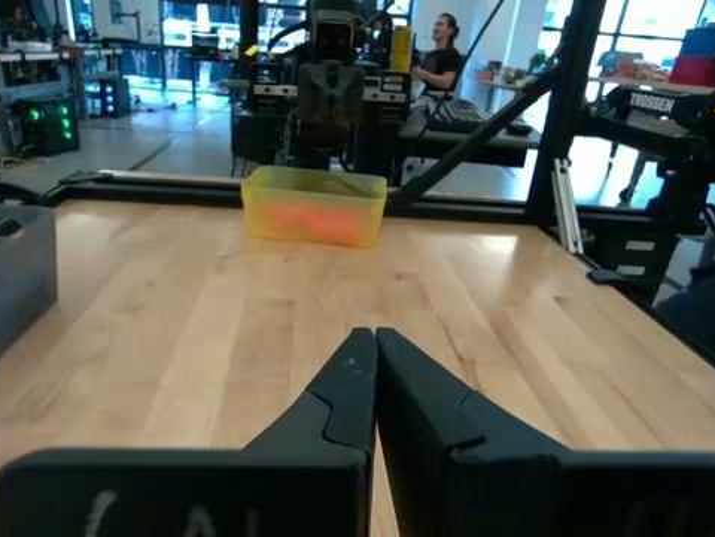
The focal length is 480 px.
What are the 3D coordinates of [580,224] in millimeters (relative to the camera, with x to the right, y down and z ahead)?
(346, -68, 774)

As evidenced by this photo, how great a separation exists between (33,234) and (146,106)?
17.598ft

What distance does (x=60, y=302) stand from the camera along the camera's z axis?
1.391ft

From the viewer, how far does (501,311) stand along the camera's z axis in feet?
1.630

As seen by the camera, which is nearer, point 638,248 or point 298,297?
point 298,297

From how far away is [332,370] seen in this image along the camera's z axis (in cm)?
8.2

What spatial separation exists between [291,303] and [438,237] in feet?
0.934

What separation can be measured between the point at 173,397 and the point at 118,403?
0.117 ft

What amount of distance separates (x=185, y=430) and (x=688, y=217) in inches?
32.45

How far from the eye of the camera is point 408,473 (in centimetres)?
7.6

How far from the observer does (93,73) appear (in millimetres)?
4355

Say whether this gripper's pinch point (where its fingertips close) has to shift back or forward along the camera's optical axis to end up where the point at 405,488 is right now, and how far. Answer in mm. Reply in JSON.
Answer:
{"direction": "back", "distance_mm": 31}

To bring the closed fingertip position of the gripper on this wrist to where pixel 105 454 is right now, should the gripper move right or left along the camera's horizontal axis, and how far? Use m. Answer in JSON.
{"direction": "left", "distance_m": 0.022}

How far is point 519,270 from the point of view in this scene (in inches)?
23.48

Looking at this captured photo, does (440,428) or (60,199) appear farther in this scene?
(60,199)

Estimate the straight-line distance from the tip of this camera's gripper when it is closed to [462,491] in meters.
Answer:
0.056

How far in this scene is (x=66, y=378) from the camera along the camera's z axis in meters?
0.331

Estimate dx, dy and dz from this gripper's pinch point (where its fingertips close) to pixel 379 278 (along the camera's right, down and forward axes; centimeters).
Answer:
(2.0, -0.9, 43.0)

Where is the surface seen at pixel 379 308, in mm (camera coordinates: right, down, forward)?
(20, 39, 477)

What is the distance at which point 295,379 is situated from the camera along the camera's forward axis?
1.184 feet

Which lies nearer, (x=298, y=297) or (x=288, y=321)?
(x=288, y=321)

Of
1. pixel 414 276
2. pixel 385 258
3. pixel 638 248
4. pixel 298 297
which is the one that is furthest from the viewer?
pixel 638 248

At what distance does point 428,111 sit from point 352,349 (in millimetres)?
1183

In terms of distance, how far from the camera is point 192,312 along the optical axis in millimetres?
432

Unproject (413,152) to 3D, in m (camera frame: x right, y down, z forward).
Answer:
(0.130, -0.273, 1.154)

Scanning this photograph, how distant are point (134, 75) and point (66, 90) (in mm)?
640

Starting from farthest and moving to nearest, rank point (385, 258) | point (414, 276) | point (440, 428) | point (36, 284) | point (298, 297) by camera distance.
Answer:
point (385, 258) → point (414, 276) → point (298, 297) → point (36, 284) → point (440, 428)
